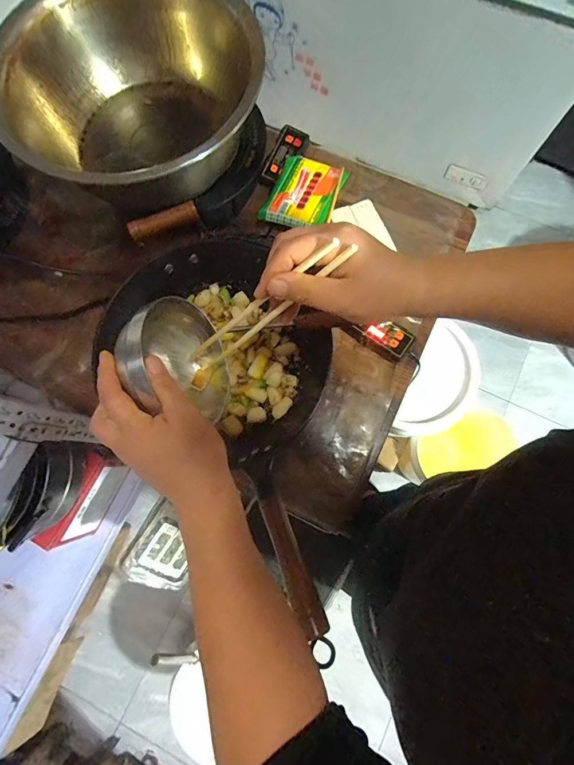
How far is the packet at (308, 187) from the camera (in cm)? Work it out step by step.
Edges: (314, 160), (288, 227)
True size ≈ 14.0 cm
Size in the image = sqrt((314 - 288)^2 + (227 - 160)^2) = 72 px
Focal length ≈ 370 px
Distance = focal length * true size / size in the image = 370 * 14.0 / 72 = 71.9 cm
